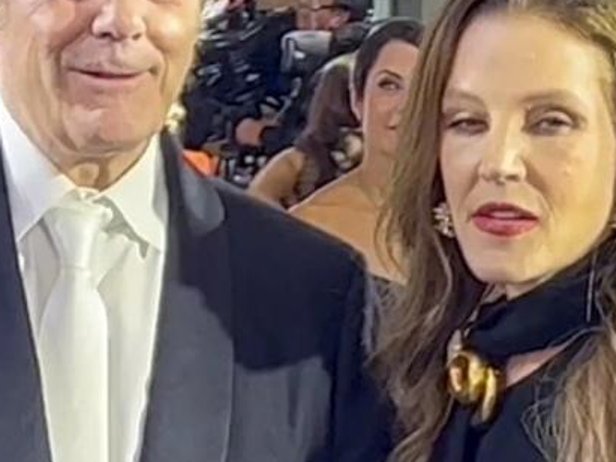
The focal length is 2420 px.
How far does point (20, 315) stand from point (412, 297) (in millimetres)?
332

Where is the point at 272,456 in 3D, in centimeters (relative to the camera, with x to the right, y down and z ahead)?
(-3, 17, 188)

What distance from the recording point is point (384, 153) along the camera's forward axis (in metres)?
4.24

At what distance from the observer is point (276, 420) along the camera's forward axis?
189 cm

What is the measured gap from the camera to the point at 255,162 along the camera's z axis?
27.2ft

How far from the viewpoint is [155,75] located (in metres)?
1.82

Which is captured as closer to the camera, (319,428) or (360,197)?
(319,428)

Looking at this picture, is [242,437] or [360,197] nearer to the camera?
[242,437]

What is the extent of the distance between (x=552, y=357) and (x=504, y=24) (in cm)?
26

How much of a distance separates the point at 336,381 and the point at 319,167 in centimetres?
352

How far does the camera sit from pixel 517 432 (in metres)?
1.86

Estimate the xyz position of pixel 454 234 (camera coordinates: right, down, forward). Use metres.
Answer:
(0.12, 0.00, 1.94)

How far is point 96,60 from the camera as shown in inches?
70.7

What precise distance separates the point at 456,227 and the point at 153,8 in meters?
0.30

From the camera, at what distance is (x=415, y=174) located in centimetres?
195

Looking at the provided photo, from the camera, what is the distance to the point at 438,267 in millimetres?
1968

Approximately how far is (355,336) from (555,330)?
18cm

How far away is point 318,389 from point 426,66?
270 mm

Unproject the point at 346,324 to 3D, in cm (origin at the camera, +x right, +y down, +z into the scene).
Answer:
(3, 8, 195)

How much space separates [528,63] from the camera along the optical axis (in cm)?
187

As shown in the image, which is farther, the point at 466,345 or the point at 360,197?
the point at 360,197
